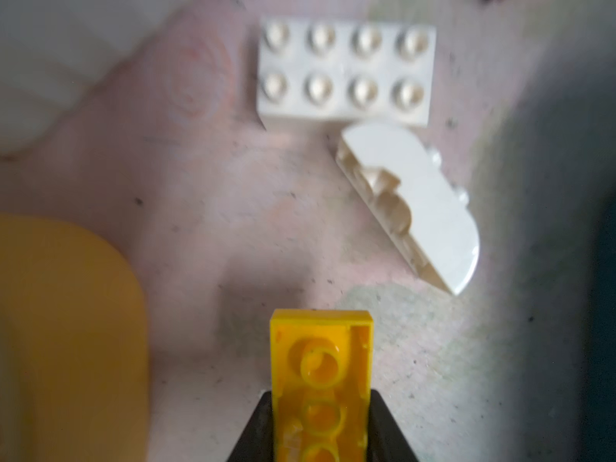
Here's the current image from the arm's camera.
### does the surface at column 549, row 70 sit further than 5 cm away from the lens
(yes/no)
Yes

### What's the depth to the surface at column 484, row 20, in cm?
Approximately 11.1 cm

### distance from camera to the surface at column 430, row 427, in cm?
Approximately 11.6 cm

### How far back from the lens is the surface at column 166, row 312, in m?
Approximately 0.120 m

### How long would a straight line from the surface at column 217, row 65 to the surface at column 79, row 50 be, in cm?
Approximately 4.6 cm

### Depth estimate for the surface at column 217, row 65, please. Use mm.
Approximately 116 mm

